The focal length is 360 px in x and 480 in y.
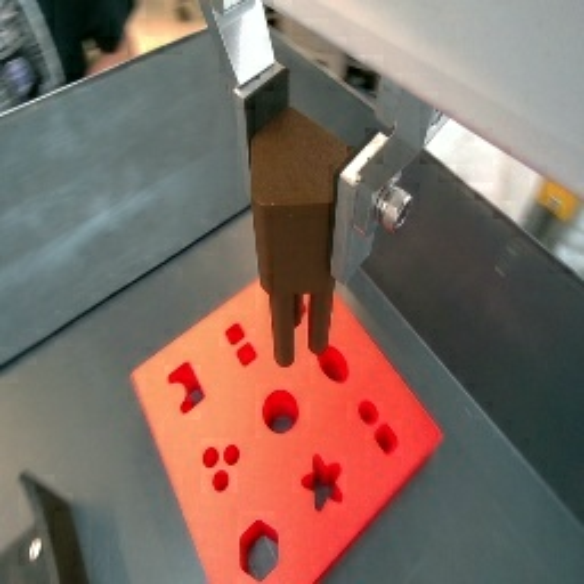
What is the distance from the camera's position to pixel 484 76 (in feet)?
0.21

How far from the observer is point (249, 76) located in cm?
13.0

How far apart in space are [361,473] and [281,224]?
257mm

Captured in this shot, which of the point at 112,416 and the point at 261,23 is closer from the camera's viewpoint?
the point at 261,23

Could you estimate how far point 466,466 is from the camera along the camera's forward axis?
0.37 m

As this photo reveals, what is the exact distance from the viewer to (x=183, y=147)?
51.1 centimetres

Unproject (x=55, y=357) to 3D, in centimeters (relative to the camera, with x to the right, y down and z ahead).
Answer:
(-29.1, 6.2, 44.8)

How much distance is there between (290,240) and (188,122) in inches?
17.38

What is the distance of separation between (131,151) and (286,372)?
0.32 metres

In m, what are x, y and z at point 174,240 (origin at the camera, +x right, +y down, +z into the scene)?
(-0.161, -0.056, 0.517)

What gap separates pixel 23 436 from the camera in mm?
401

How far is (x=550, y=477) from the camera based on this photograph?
1.173 ft

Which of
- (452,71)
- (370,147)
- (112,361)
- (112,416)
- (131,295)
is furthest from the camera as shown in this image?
(131,295)

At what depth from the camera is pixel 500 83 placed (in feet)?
0.20

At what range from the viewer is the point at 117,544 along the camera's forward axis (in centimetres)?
34.7

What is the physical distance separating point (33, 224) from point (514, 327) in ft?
1.84

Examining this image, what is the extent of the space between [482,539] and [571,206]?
10.07 inches

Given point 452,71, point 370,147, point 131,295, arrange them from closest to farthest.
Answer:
point 452,71 < point 370,147 < point 131,295

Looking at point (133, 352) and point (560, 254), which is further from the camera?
point (133, 352)

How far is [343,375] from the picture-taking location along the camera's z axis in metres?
0.39

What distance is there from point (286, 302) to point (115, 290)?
408 mm

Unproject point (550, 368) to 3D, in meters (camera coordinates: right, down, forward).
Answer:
(0.251, 0.054, 0.333)
